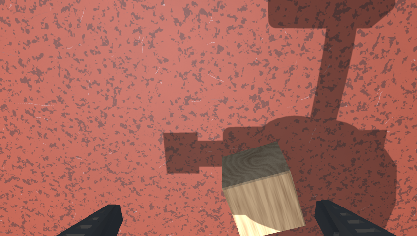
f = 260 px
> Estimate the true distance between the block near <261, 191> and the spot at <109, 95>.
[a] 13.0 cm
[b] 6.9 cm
[a] 13.0 cm
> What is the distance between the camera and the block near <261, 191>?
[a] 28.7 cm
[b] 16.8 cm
[b] 16.8 cm
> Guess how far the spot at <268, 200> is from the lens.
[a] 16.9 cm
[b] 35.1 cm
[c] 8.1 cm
[a] 16.9 cm
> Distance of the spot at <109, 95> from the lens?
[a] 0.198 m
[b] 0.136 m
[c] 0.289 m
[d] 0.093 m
[a] 0.198 m
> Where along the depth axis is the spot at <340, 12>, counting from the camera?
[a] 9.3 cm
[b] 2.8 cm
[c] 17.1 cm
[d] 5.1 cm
[c] 17.1 cm
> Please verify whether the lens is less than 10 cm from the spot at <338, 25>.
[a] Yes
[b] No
[b] No
